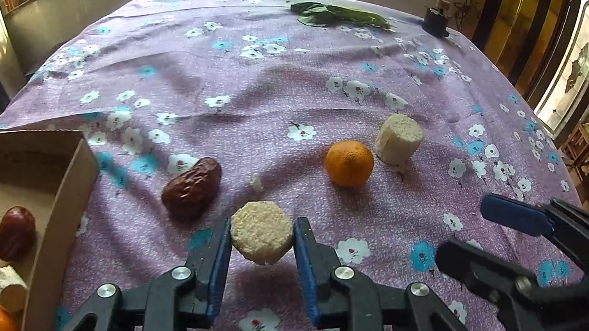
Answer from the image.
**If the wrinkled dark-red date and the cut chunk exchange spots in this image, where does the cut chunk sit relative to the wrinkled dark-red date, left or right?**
left

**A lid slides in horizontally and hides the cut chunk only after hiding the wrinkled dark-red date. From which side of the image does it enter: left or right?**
left

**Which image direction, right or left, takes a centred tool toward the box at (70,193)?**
left

